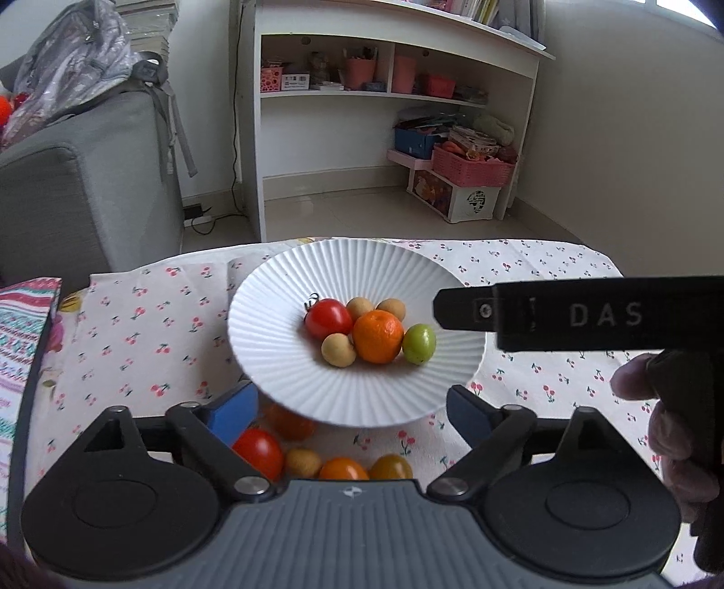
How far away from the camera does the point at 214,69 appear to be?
82.8 centimetres

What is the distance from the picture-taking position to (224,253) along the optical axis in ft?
1.284

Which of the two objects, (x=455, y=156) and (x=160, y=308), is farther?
(x=455, y=156)

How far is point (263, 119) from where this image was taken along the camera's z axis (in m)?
1.067

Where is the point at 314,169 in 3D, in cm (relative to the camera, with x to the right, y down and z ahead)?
(-15.2, -57.9, 129.7)

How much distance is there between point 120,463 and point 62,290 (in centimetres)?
41.0

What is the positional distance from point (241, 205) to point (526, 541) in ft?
4.017

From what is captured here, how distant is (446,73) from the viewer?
111.9 centimetres

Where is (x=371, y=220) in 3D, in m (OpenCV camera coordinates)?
(0.071, -0.330, 1.208)

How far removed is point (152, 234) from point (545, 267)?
26.51 inches

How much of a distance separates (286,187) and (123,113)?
3.095ft

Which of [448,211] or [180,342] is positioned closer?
[180,342]

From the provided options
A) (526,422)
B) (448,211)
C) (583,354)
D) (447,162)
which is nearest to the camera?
(526,422)

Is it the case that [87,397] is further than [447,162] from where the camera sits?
No

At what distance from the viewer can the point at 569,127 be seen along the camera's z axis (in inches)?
35.28

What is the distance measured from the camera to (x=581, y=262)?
45.5cm

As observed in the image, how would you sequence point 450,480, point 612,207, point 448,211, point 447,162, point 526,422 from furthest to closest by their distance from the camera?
point 448,211
point 447,162
point 612,207
point 526,422
point 450,480

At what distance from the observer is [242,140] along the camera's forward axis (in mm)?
874

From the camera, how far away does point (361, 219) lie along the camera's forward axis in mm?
1204

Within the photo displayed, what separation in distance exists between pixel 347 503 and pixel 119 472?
0.164 feet

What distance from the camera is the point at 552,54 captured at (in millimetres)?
803

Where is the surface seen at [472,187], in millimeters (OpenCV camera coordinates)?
(456, -463, 1159)

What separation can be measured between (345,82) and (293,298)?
3.363ft
